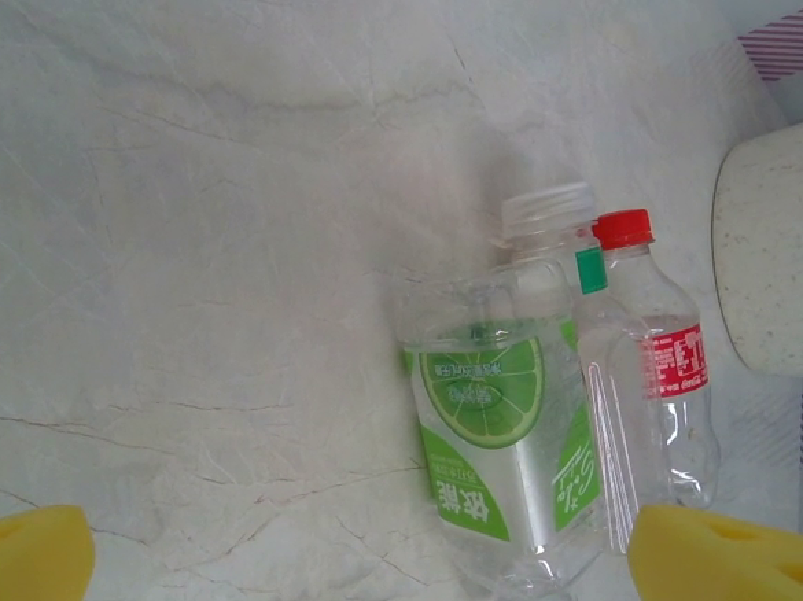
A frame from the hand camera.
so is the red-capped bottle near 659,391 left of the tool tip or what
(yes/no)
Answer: no
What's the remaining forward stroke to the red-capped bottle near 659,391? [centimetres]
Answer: about 14.3 cm
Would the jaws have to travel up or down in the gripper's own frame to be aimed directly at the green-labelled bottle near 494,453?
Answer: down
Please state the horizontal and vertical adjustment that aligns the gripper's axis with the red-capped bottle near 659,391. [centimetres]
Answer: 14.1 cm right, 6.2 cm down
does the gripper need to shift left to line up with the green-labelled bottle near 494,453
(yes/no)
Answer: no
